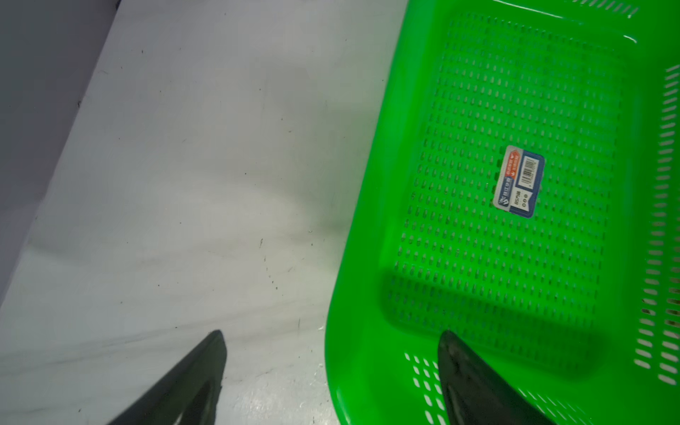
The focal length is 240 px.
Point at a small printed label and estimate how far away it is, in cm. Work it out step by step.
Position in the image: (518, 186)
Edges: (512, 212), (526, 151)
Size in the image = sqrt((526 - 512)^2 + (212 - 151)^2) = 63 px
Actual size: about 5.3 cm
Distance = focal length * actual size / size in the image = 240 * 5.3 / 63 = 20.2 cm
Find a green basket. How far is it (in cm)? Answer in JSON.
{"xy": [556, 289], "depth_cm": 19.4}
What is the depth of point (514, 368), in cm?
18.5
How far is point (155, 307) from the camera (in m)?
0.20
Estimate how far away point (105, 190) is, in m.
0.22
